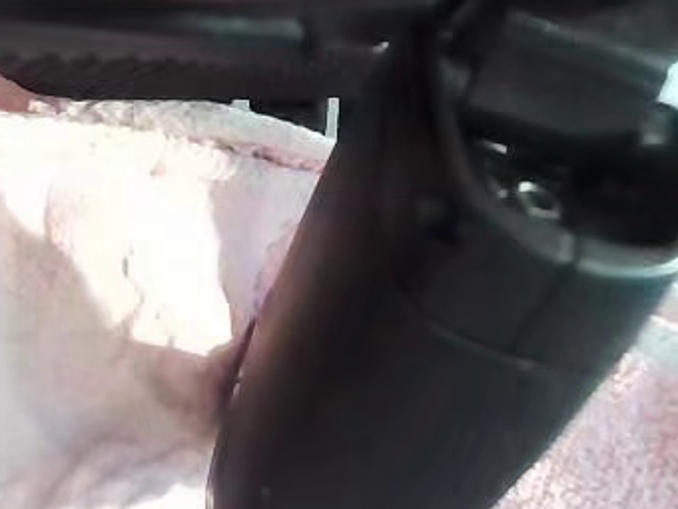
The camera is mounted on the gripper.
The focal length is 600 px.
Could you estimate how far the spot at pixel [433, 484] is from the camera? 6.5 centimetres
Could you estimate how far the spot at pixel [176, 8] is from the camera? 4.9 centimetres
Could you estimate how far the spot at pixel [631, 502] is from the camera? 10.5 centimetres
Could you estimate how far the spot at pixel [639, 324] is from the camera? 5.4 centimetres
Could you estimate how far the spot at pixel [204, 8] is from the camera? 4.9 centimetres
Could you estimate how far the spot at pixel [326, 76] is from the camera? 6.3 centimetres
